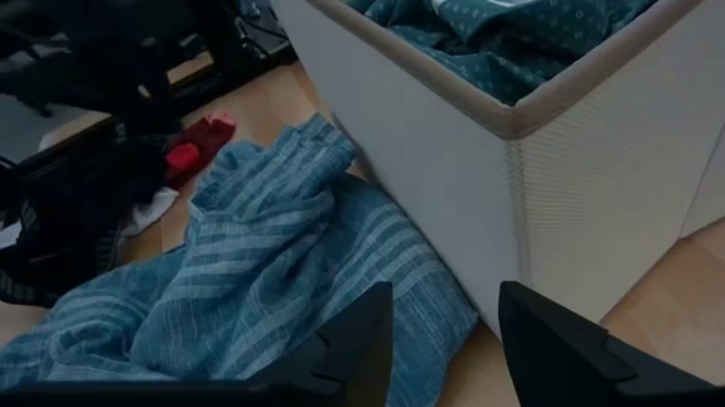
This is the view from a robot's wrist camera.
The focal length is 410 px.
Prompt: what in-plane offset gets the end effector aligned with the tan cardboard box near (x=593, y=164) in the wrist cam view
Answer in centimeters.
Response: Right: 5.0cm, up: 2.9cm

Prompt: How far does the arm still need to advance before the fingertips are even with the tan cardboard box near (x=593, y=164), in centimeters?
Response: 3.7cm

